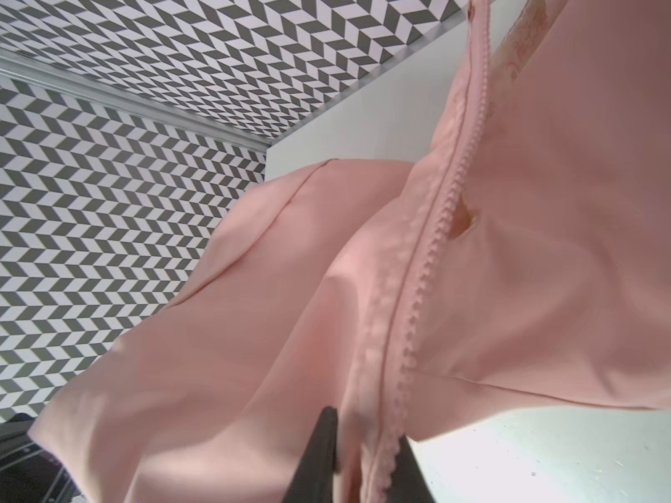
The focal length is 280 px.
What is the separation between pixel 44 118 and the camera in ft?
1.799

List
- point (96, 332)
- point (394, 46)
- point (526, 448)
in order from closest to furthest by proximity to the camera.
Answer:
point (526, 448) → point (394, 46) → point (96, 332)

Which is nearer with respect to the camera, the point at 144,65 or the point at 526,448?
the point at 526,448

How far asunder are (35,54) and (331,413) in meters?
0.744

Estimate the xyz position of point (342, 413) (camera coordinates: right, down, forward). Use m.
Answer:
(0.002, 0.044, 0.079)

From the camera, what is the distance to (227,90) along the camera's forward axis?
543 millimetres

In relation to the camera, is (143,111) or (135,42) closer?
(135,42)

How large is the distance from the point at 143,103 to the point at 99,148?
0.125 m

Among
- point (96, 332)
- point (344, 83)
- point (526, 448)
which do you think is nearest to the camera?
point (526, 448)

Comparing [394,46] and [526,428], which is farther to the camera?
[394,46]

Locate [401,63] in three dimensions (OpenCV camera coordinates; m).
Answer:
(0.092, -0.243, 0.391)

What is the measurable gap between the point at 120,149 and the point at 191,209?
174 millimetres

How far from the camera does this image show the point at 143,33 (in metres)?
0.414

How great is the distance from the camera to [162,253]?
0.665m

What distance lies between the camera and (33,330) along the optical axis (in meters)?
0.549

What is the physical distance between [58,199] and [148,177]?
0.159 metres

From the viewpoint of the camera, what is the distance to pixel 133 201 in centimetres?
62.7

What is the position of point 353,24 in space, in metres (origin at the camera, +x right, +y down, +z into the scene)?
(0.024, -0.273, 0.367)

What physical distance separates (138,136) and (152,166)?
62mm

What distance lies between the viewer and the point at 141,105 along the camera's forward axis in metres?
0.610

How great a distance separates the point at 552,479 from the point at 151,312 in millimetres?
747

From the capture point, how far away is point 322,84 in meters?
0.491

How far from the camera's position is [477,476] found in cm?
25.1
